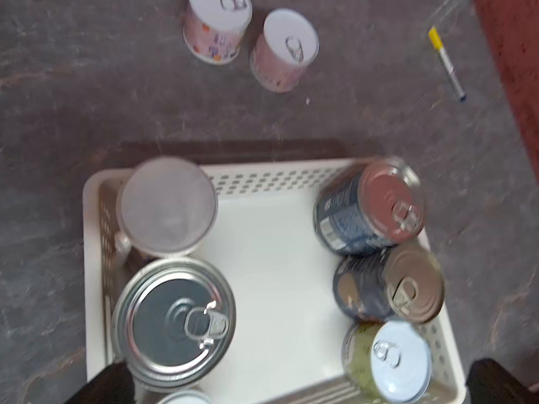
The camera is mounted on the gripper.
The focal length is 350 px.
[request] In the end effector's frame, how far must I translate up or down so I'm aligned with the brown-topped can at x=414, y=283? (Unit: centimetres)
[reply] You'd move 15.5 centimetres down.
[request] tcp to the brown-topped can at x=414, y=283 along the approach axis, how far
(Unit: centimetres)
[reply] That'd be 20.6 centimetres.
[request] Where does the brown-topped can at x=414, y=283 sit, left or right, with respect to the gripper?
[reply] I'd say right.
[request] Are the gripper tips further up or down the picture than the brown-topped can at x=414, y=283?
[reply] The gripper tips are further down in the picture.
